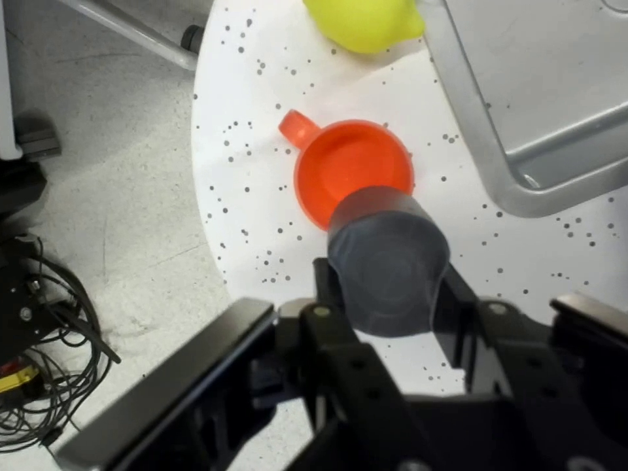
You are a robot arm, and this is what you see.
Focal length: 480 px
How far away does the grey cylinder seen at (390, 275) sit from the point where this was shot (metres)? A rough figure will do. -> The grey cylinder seen at (390, 275) sits about 0.15 metres away.
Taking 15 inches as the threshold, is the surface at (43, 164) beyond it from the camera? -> yep
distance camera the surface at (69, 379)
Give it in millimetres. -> 1000 millimetres or so.
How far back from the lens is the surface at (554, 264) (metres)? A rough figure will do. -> The depth is 0.26 metres.
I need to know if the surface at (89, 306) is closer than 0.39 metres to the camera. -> nope
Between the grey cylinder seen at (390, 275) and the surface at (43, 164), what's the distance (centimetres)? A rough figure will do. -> Roughly 93 centimetres.
